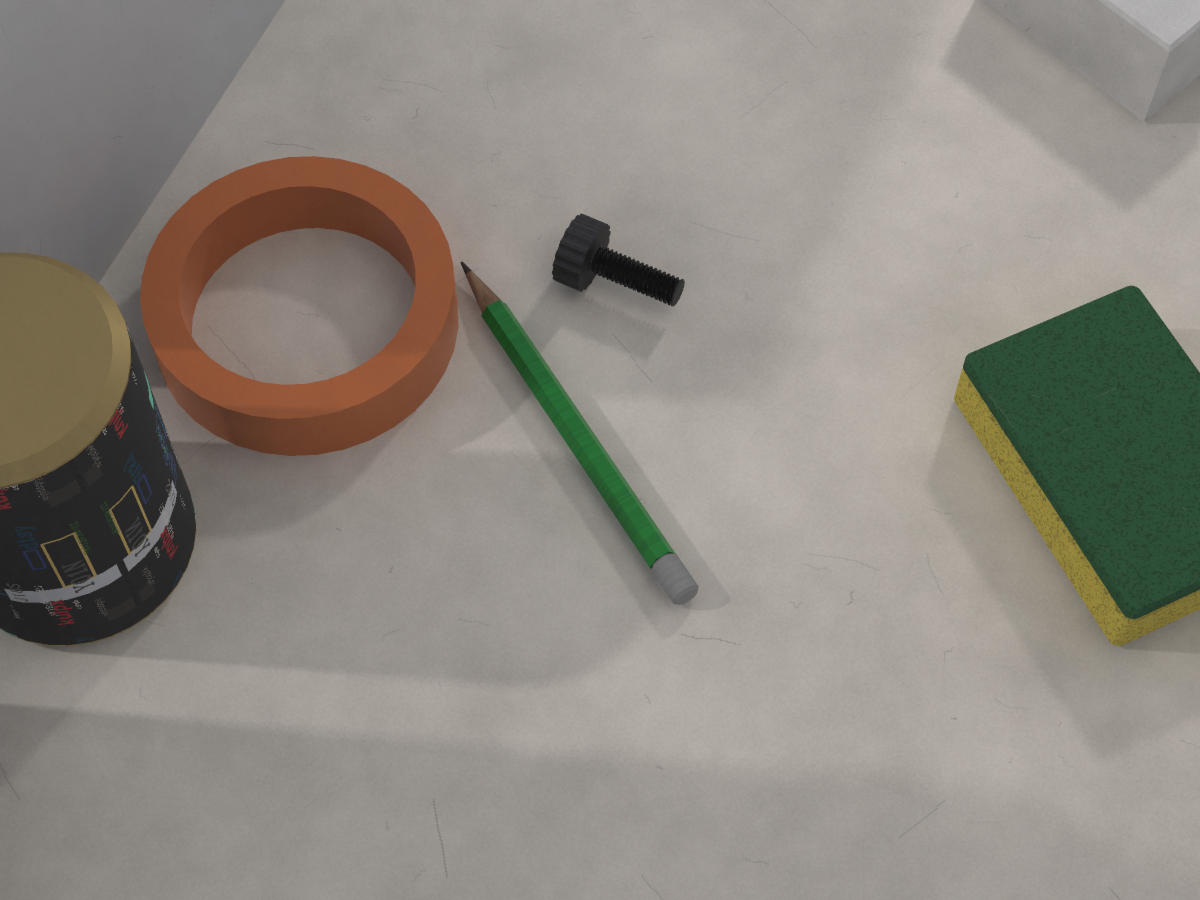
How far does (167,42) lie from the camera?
0.681 meters

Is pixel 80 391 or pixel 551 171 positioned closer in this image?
pixel 80 391

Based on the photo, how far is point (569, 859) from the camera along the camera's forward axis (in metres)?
0.601

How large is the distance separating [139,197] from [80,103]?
6.5 cm

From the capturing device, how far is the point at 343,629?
636 mm

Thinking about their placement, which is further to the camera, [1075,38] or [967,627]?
[1075,38]

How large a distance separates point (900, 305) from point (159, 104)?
255 mm

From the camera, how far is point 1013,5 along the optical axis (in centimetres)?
74.2

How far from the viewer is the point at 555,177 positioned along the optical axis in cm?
71.8

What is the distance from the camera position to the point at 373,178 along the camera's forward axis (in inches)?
27.09

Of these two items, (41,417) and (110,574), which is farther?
(110,574)

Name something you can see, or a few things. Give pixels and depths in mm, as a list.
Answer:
- bolt (595,258): 683 mm
- pencil (584,444): 657 mm

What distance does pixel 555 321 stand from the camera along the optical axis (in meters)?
0.690

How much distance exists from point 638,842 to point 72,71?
28.6 centimetres

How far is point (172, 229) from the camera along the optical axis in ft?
2.226

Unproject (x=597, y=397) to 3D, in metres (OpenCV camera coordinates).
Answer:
(-0.001, -0.017, 0.675)

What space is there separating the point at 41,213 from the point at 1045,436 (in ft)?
1.038

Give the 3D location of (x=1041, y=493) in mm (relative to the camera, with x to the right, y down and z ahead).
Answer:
(135, 13, 637)
